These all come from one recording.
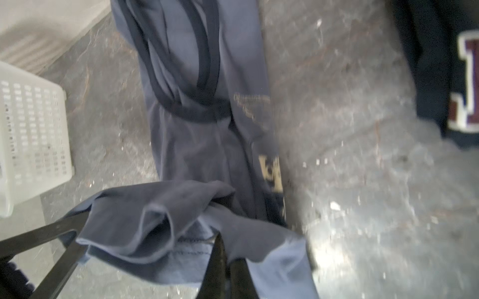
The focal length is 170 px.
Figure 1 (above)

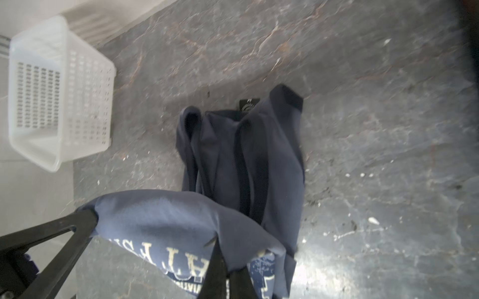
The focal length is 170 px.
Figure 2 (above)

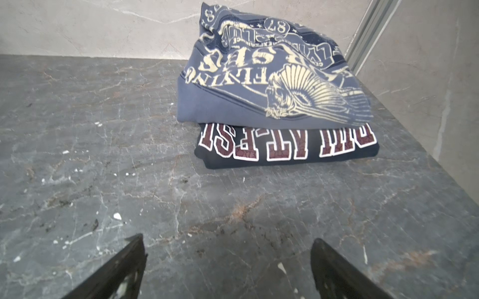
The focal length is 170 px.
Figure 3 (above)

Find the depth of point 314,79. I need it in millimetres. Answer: Somewhere near 163 mm.
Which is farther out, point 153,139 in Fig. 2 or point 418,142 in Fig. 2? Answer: Point 153,139 in Fig. 2 is the farther one.
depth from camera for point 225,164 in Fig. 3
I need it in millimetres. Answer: Estimated at 184 mm.
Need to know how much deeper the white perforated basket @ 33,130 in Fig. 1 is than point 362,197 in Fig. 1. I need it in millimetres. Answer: The white perforated basket @ 33,130 in Fig. 1 sits 140 mm further back.
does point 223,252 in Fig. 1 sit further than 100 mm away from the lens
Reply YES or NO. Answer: NO.
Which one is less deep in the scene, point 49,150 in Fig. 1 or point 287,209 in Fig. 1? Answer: It looks like point 287,209 in Fig. 1 is nearer.
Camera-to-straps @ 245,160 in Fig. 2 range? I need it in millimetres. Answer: Close to 246 mm.
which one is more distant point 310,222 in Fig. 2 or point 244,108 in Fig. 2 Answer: Point 244,108 in Fig. 2 is more distant.
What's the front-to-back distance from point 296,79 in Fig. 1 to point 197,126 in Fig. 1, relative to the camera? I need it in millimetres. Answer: Estimated 41 mm.
